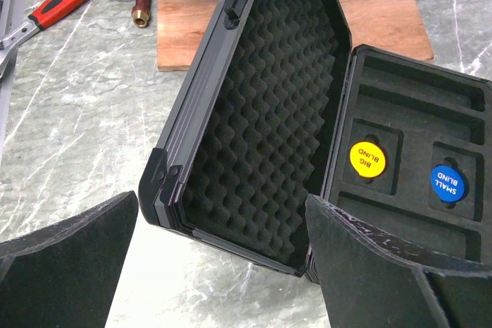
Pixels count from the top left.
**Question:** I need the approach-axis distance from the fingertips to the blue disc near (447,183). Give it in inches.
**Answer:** About 5.6 in, forward only.

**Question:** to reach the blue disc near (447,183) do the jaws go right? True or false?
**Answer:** True.

